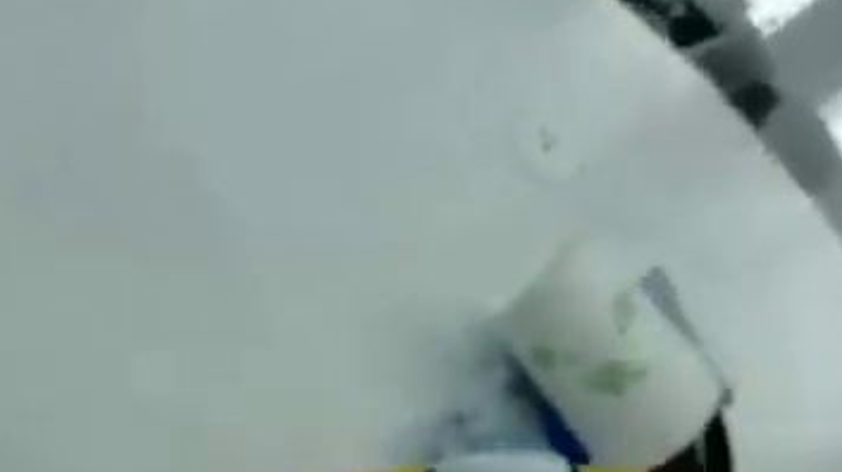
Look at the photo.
the roll @ (630, 382) width (real): 5.5 centimetres.
the roll @ (630, 382) distance from lens: 17.5 centimetres.
